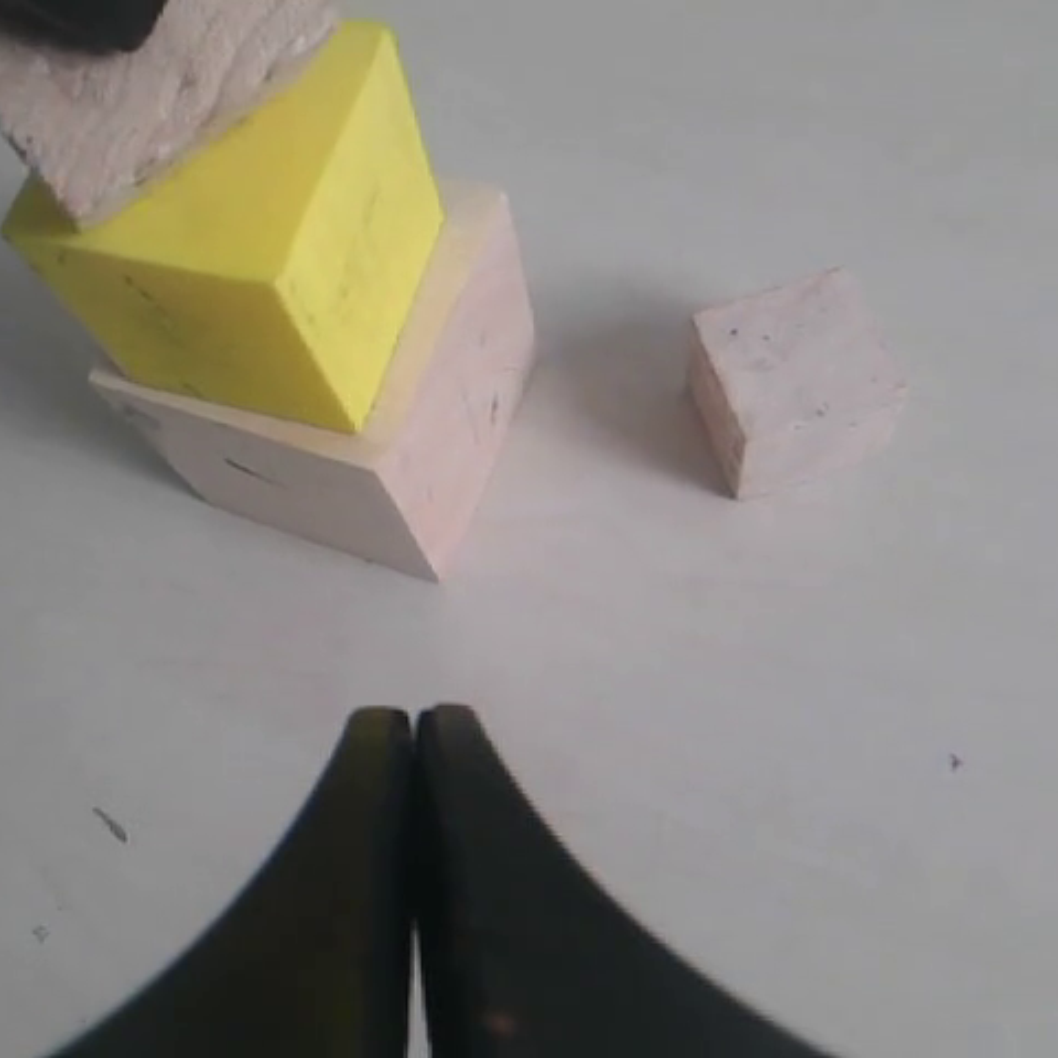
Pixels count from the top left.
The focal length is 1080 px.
**Question:** To grab the large cube at (386,494) from the side while staying clear of the small cube at (796,384), approach from its left or right side, camera's view?
1: left
2: right
**Answer:** 1: left

**Question:** Which side of the small cube at (796,384) is the inner side, facing the yellow cube at (254,285), in the image, right or left?
1: left
2: right
**Answer:** 1: left

**Question:** If this photo were turned upside down, which would then appear higher in it: the large cube at (386,494) or the yellow cube at (254,285)?
1: the large cube
2: the yellow cube
**Answer:** 1: the large cube

**Question:** Where should a robot be, right or left of the yellow cube at (254,285), to push it away from the side edge of the picture it's nearest?
1: right
2: left
**Answer:** 2: left

